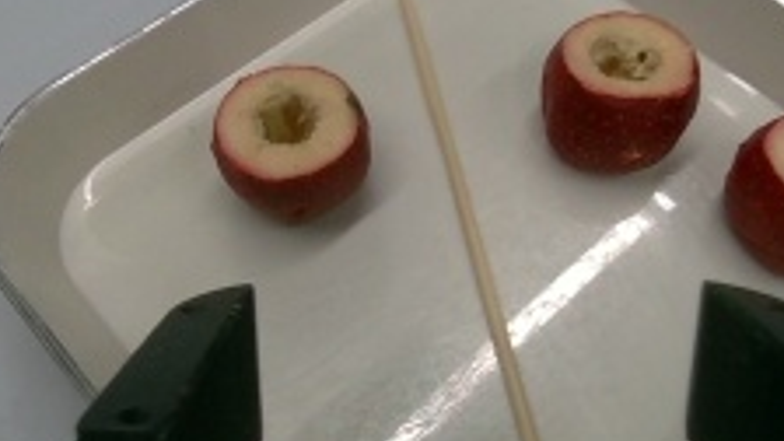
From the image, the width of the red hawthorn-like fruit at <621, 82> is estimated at one inch.
